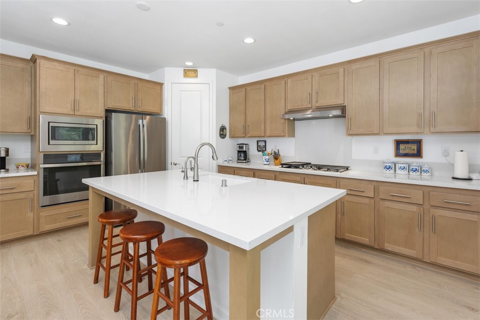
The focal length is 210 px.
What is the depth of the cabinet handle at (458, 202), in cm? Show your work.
Edges: (443, 200), (470, 204)
Actual span ≈ 27.2 cm
Span in pixels = √((470 − 443)² + (204 − 200)²) = 27 px
Distance from the camera = focal length × actual span ÷ span in pixels = 210 × 27.2 ÷ 27 = 211.6 cm
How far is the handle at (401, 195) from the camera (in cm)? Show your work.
Edges: (388, 194), (410, 197)
Actual span ≈ 22.8 cm
Span in pixels = √((410 − 388)² + (197 − 194)²) = 22 px
Distance from the camera = focal length × actual span ÷ span in pixels = 210 × 22.8 ÷ 22 = 217.6 cm
